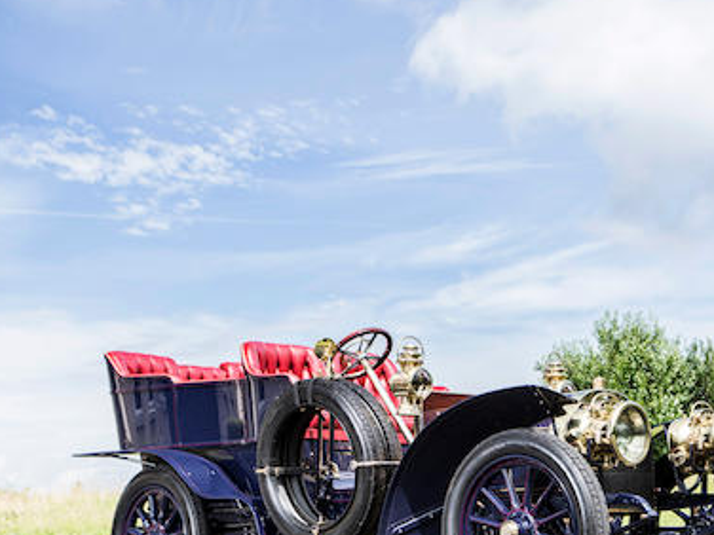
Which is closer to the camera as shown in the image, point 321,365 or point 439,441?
point 439,441

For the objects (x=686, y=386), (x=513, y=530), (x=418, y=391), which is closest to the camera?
(x=513, y=530)

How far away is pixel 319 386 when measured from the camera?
330 inches

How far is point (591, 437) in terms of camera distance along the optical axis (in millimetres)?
7386

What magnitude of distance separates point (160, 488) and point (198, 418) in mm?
575

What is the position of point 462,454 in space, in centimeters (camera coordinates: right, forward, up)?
(65, 785, -115)

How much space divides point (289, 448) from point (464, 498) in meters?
1.75

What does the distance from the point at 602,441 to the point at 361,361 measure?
7.12 feet

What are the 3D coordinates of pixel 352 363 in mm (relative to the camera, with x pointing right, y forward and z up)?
(-33, 9010, -676)

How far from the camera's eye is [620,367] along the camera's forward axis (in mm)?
50887

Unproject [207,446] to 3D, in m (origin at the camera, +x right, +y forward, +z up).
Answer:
(-1.09, 9.41, -1.32)

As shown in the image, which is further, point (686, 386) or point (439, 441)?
point (686, 386)

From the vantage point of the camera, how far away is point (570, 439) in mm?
7486

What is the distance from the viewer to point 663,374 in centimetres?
5155

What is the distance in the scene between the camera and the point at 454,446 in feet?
25.6

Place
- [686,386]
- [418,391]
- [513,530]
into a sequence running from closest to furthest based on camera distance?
[513,530]
[418,391]
[686,386]

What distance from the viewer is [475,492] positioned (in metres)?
7.40

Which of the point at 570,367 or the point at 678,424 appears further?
the point at 570,367

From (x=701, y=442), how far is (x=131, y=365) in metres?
4.57

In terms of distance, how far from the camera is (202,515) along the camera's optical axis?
9.07 metres

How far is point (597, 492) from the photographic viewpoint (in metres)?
6.81

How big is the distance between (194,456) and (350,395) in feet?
5.66

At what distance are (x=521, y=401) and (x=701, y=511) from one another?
1672 mm
